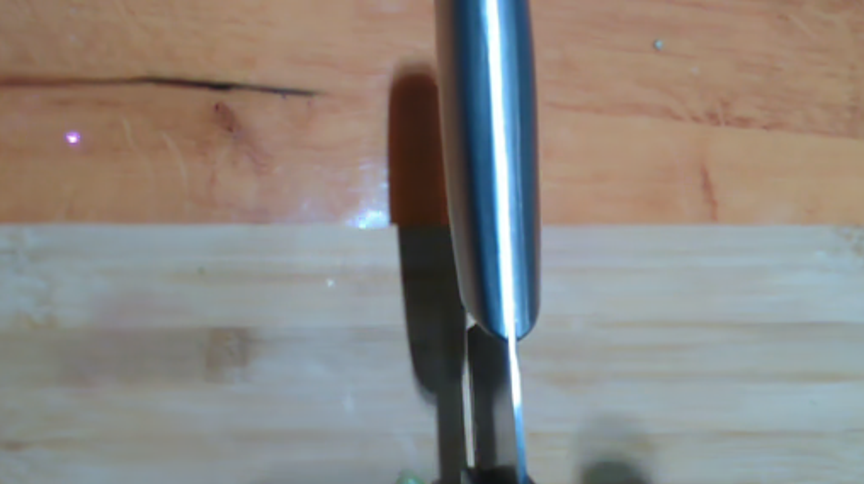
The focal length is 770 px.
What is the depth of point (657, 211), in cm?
29.4
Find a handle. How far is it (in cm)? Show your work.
Position in the image: (482, 28)
Edges: (446, 172), (536, 167)
Apparent size = √((536 − 446)² + (172 − 167)²) = 90 px
Actual size ≈ 2.0 cm
Distance from the camera = focal length × actual size / apparent size = 770 × 2.0 / 90 = 17.1 cm
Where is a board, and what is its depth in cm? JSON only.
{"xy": [221, 362], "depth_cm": 26.2}
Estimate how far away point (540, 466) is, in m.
0.263
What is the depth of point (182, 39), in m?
0.291
